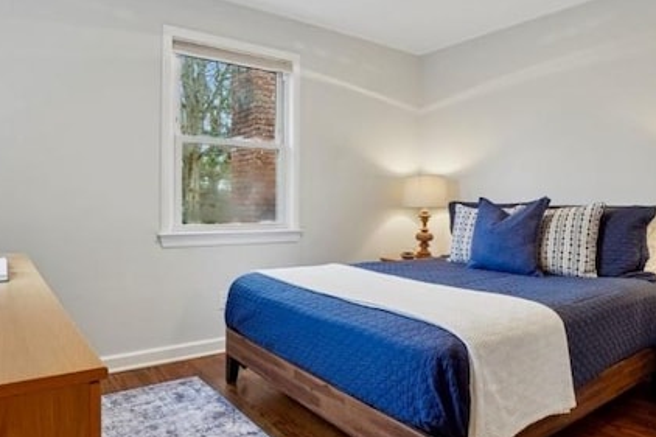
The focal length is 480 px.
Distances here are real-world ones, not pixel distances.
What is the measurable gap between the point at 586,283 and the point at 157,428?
2.20 meters

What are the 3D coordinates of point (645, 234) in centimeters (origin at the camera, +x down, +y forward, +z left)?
(8, 282, -181)

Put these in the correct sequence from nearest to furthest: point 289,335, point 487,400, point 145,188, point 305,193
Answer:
point 487,400 < point 289,335 < point 145,188 < point 305,193

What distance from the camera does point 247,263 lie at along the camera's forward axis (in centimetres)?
345

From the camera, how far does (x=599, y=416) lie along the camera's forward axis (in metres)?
2.49

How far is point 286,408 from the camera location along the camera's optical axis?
2458mm

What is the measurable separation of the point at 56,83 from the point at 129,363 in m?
1.70

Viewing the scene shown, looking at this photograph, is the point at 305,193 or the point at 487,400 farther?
the point at 305,193

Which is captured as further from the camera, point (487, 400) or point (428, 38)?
point (428, 38)

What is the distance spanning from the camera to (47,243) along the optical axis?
105 inches

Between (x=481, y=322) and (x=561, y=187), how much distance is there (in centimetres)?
216

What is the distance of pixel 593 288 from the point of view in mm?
2388

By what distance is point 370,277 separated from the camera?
8.42ft

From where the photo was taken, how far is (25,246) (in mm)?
2601

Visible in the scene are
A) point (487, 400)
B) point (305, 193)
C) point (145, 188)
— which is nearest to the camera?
point (487, 400)

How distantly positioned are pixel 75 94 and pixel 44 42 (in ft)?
1.01

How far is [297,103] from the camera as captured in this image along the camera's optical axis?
3.62 m

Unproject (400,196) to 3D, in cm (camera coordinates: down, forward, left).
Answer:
(-20, 434, -64)

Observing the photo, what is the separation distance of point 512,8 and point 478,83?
0.69 meters

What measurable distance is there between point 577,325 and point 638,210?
125 cm

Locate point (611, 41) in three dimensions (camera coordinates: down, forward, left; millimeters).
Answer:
(-1157, 3183, -1843)

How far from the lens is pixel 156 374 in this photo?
2.89 meters

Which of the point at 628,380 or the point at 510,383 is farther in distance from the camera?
the point at 628,380
